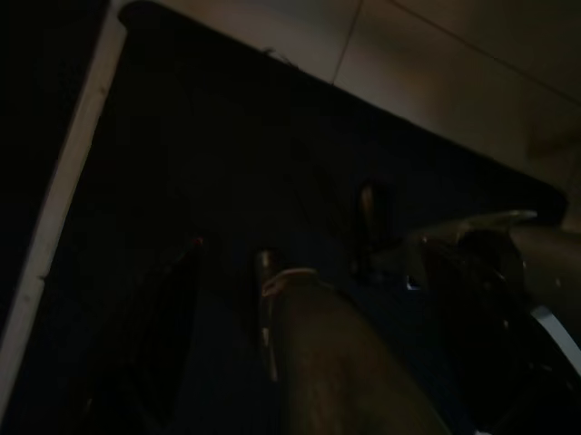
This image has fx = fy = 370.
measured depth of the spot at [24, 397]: 21.6 inches
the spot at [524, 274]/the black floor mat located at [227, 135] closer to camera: The spot at [524, 274]
